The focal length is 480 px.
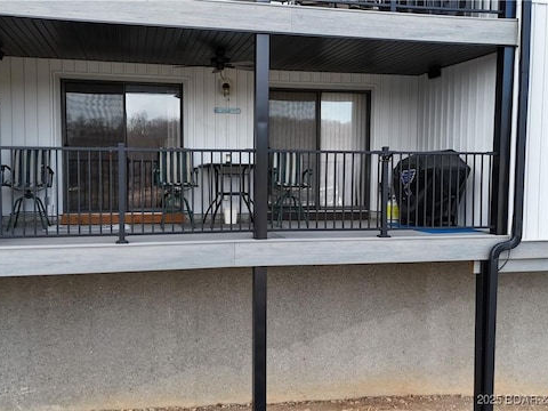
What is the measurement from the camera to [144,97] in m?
6.38

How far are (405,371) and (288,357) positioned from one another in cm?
158

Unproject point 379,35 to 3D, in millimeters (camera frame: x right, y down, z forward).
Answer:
(1036, -1670, 4792)

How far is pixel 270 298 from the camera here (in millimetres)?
5775

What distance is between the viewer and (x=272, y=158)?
222 inches

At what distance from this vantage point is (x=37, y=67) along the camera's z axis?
5917 millimetres

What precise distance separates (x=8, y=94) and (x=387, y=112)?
513cm

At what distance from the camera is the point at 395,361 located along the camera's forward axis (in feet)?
20.5

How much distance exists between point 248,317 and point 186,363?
35.6 inches

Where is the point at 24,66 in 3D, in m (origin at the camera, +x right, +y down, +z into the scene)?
(-3.13, -1.74, 5.88)

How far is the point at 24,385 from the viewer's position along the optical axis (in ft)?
17.0

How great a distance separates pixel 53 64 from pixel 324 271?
429 cm

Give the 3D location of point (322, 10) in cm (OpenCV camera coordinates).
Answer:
(46, -186, 461)

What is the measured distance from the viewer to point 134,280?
5.38 m

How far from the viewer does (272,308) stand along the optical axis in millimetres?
5800

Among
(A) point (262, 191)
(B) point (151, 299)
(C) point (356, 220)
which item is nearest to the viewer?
(A) point (262, 191)

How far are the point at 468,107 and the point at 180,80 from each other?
366 cm

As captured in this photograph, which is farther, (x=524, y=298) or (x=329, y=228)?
(x=524, y=298)

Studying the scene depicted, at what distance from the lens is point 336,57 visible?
583 cm

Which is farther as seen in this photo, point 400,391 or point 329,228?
point 400,391

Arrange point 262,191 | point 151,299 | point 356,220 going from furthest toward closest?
1. point 356,220
2. point 151,299
3. point 262,191

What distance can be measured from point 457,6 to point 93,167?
4984 mm

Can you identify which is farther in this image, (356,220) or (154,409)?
(356,220)
